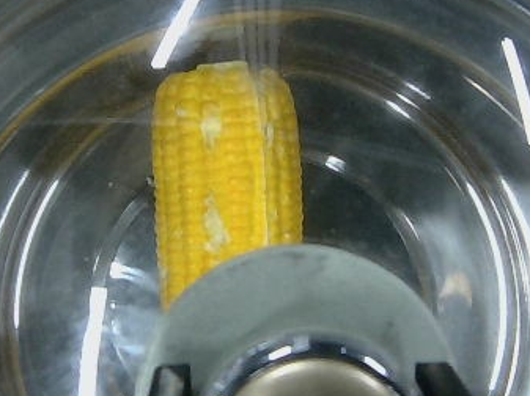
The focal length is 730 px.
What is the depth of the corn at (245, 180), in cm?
24.5
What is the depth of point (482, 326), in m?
0.27
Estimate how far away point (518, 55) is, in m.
0.20
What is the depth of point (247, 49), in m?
0.23
